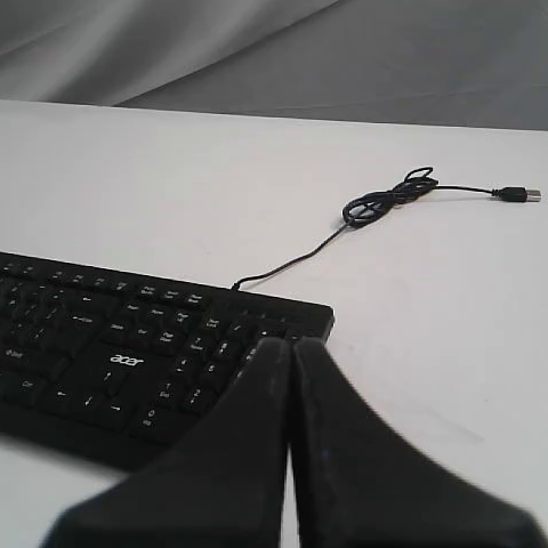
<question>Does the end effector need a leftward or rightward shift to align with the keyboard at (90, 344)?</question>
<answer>left</answer>
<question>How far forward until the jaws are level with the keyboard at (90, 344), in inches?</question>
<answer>8.8 inches</answer>
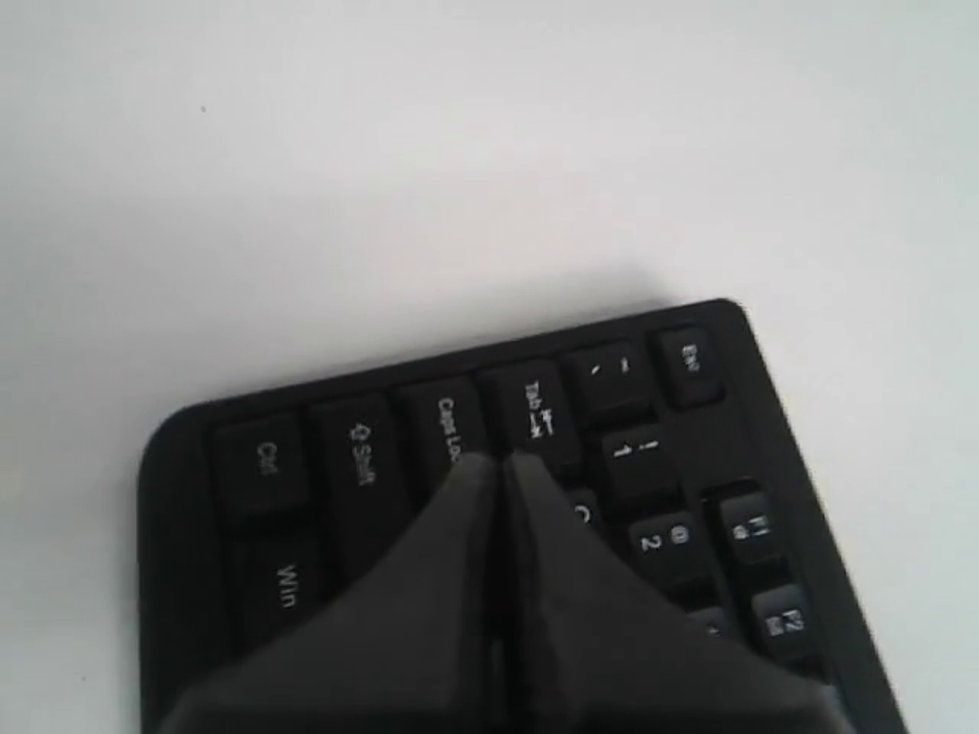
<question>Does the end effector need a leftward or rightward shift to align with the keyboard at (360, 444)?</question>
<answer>left</answer>
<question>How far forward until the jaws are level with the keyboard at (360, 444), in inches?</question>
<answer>1.5 inches</answer>
